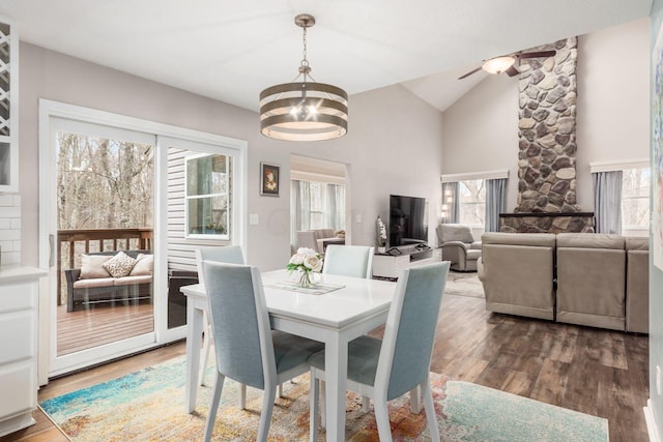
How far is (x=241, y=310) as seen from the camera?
5.52 feet

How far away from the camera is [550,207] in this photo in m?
6.94

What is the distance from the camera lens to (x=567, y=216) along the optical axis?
262 inches

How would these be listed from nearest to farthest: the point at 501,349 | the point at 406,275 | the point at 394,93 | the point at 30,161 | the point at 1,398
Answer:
the point at 406,275 < the point at 1,398 < the point at 30,161 < the point at 501,349 < the point at 394,93

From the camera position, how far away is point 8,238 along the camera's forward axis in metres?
2.36

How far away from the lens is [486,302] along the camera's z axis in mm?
4285

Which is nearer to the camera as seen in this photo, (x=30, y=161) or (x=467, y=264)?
(x=30, y=161)

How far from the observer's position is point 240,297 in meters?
1.67

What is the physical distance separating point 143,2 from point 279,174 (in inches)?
94.0

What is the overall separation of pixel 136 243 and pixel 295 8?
90.0 inches

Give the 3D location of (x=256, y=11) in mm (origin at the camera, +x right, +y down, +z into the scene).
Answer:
(-422, -1175, 2094)

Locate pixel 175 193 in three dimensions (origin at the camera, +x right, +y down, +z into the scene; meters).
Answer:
(-1.41, -0.25, 3.38)

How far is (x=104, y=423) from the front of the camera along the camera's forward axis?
2045 millimetres

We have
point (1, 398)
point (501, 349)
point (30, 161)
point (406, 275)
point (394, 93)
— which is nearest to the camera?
point (406, 275)

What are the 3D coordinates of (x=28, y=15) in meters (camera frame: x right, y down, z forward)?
(-1.72, -1.17, 2.12)

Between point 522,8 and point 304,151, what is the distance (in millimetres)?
2995

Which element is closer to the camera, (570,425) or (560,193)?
(570,425)

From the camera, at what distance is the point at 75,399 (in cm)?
232

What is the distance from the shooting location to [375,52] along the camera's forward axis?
8.56 feet

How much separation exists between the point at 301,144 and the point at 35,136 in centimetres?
269

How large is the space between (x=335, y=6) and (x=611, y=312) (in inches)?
147

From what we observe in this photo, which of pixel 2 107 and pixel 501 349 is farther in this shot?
pixel 501 349

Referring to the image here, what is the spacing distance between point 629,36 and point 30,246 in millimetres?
8929
